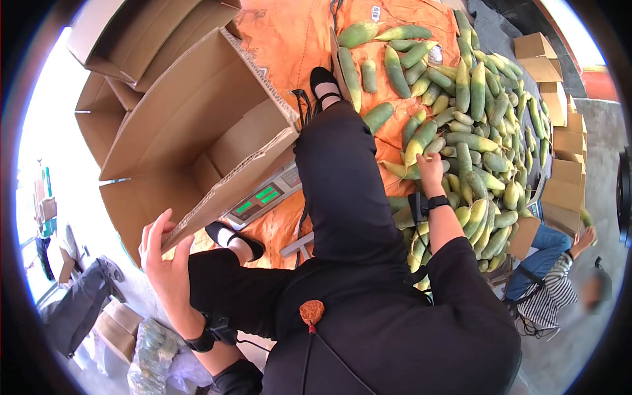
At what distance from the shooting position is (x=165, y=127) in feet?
0.903

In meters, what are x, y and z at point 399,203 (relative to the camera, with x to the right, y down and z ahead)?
(0.251, 0.020, 0.661)

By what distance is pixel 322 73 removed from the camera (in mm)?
584

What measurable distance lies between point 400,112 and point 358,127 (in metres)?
0.497

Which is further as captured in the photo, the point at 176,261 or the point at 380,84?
the point at 380,84

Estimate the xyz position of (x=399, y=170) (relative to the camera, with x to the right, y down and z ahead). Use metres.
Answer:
(0.241, -0.087, 0.628)

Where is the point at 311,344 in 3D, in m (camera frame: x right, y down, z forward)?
(-0.018, 0.175, 0.195)

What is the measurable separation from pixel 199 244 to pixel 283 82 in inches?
27.32

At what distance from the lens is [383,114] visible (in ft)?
1.952

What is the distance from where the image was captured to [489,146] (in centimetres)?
54.4

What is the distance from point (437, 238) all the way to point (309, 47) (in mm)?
695

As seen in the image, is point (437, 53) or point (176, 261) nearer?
point (176, 261)

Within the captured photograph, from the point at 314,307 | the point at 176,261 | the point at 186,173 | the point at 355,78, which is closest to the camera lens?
the point at 176,261

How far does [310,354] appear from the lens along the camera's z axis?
0.591 ft

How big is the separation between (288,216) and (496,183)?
0.799 m

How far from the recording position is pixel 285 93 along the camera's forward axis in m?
0.578

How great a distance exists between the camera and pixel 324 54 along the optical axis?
22.09 inches

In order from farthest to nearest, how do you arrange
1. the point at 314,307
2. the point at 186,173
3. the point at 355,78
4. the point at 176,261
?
the point at 355,78 > the point at 186,173 > the point at 314,307 > the point at 176,261

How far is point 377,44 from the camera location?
22.99 inches

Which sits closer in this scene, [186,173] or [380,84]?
[186,173]

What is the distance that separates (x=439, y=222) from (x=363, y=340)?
11.87 inches

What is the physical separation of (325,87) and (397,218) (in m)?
0.482

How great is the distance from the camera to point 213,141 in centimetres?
48.9
